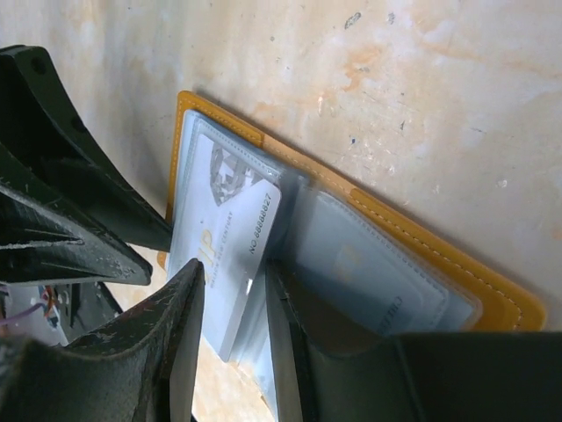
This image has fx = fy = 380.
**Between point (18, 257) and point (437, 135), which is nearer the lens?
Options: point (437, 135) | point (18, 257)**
point (437, 135)

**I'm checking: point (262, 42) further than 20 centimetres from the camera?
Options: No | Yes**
No

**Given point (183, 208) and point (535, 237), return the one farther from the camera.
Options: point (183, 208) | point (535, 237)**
point (183, 208)

